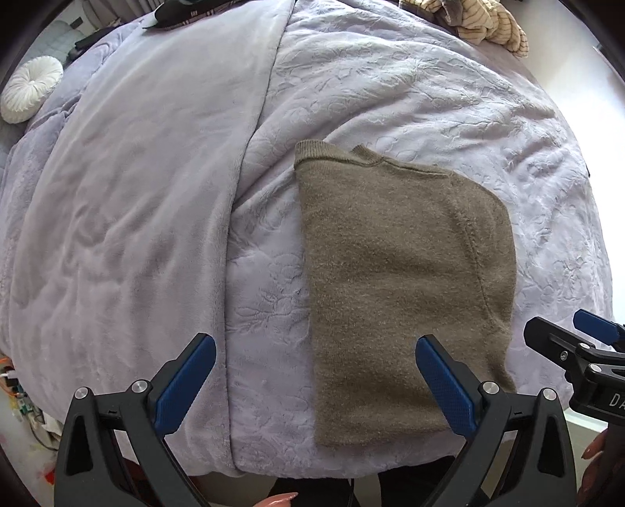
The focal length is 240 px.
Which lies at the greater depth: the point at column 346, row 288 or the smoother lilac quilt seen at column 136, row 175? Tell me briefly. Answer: My answer is the smoother lilac quilt seen at column 136, row 175.
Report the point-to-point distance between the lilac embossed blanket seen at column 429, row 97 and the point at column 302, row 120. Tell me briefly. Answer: About 7.7 in.
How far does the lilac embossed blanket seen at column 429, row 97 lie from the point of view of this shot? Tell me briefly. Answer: 10.1 in, roughly.
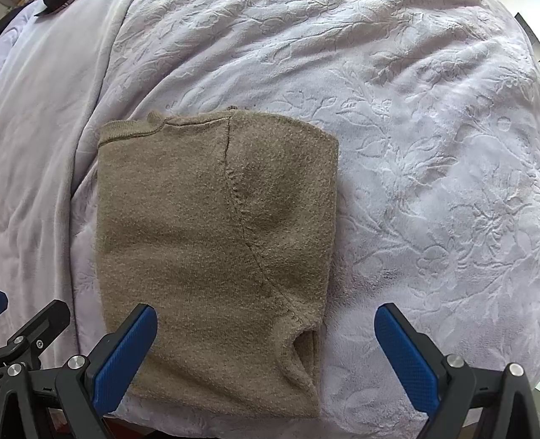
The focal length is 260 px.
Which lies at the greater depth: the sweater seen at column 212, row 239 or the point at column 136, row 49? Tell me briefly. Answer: My answer is the point at column 136, row 49.
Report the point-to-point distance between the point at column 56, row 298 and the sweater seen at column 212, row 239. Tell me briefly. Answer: About 10.3 in.
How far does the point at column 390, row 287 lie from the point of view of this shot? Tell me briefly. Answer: 8.0 in, roughly.
